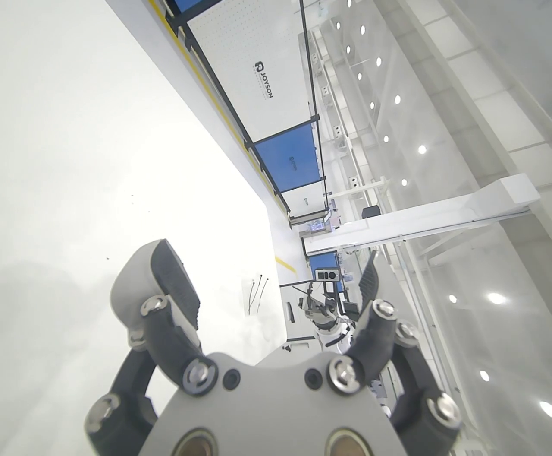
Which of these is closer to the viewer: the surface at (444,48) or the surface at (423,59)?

the surface at (444,48)

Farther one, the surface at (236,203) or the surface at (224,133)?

the surface at (224,133)

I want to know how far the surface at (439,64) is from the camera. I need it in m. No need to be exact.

3.0 m

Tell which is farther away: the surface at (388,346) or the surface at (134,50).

the surface at (134,50)

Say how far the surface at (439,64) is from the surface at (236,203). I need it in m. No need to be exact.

4.7 m

